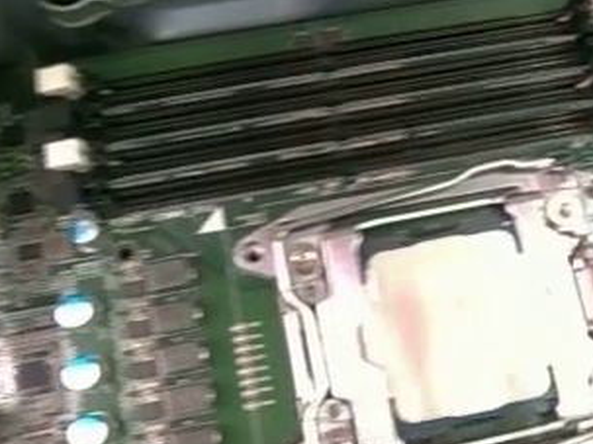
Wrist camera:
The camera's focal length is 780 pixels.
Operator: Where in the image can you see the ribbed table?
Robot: no ribbed table visible
